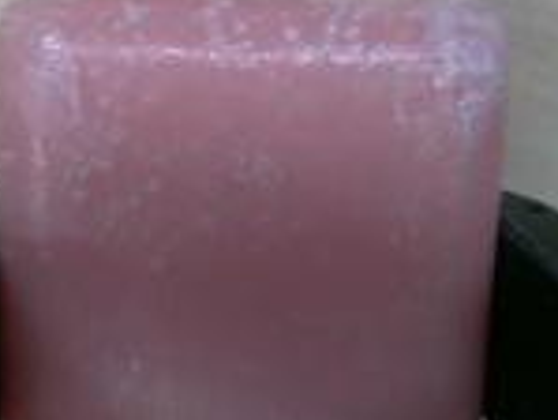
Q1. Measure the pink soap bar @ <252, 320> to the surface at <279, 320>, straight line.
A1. That's roughly 2 mm.

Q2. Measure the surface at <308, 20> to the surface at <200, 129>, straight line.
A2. That's roughly 13 mm.

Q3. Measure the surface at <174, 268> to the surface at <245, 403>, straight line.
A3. That's roughly 14 mm.

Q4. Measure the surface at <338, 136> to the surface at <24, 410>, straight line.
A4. That's roughly 39 mm.

